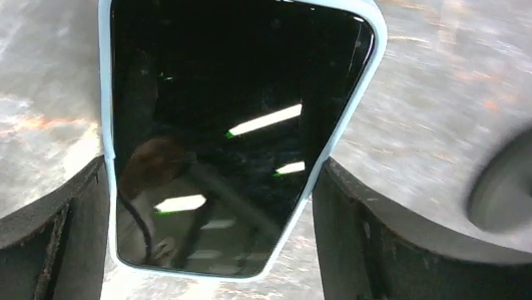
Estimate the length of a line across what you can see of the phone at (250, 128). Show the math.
Real span: about 7.6 cm
Endpoints: (100, 100), (335, 144)
Span in the image = sqrt((335 - 100)^2 + (144 - 100)^2) = 239 px
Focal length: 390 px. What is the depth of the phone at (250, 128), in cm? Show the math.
Depth = focal length * real span / span in the image = 390 * 7.6 / 239 = 12.4 cm
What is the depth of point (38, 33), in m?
0.168
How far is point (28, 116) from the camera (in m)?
0.183
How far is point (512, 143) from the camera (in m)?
0.313
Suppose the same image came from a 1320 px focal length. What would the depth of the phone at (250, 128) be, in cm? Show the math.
Depth = focal length * real span / span in the image = 1320 * 7.6 / 239 = 42.0 cm
